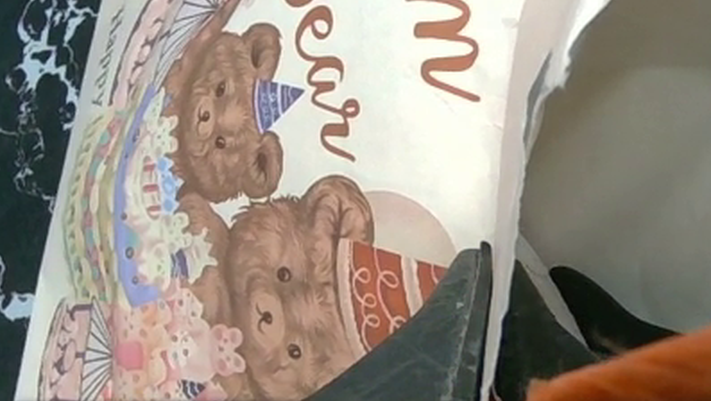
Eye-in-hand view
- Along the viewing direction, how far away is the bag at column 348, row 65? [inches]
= 7
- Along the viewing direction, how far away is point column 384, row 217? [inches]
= 7
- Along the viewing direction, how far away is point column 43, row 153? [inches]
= 19
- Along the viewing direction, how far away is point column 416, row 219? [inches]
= 6
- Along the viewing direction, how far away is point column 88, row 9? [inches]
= 20
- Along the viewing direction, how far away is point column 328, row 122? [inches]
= 7
